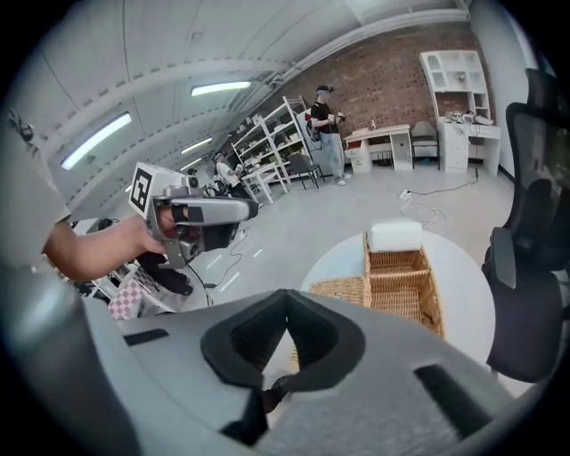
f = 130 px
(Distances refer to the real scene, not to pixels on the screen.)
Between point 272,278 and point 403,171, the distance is 2.69 meters.
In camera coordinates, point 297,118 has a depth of 2.47 meters.
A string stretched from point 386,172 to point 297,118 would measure 2.09 meters.
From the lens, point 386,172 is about 2.08 meters away.
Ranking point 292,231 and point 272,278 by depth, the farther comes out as point 292,231.
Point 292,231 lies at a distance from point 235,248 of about 0.99 meters.
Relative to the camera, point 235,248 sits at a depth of 2.08 meters.
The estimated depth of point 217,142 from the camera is 5.28 meters.
